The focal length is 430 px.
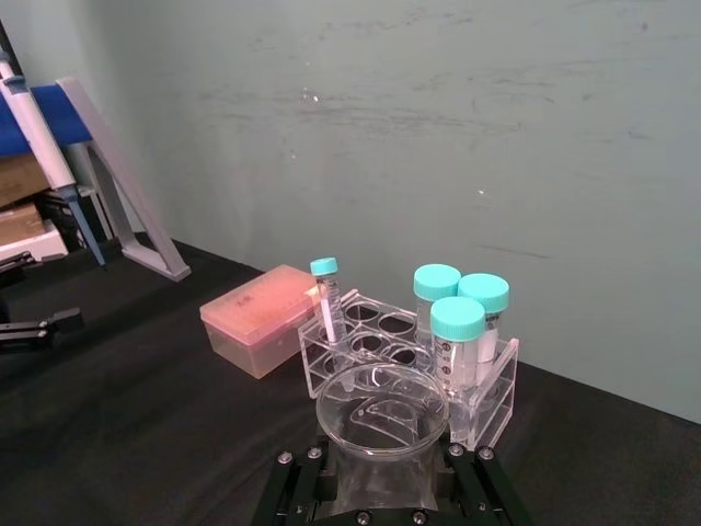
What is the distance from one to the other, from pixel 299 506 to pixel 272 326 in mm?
297

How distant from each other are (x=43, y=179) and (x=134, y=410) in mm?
1557

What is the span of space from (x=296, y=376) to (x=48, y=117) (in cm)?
41.8

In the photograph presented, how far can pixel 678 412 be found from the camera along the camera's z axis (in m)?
0.609

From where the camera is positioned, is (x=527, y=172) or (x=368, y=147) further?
(x=368, y=147)

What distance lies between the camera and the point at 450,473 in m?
0.129

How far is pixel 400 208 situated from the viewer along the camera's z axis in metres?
0.772

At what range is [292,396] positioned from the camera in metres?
0.388

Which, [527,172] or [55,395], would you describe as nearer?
[55,395]

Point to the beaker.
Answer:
(382,409)

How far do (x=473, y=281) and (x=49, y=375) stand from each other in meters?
0.445

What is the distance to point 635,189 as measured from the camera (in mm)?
530

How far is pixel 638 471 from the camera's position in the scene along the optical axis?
29.4 cm

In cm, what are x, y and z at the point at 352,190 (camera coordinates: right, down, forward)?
(0.4, -14.1, 82.6)

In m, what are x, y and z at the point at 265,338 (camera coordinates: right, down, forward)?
(-0.078, 0.069, 0.399)

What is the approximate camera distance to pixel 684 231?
1.700 feet

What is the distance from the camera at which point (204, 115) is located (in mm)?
1020

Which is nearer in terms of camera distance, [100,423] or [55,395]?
[100,423]
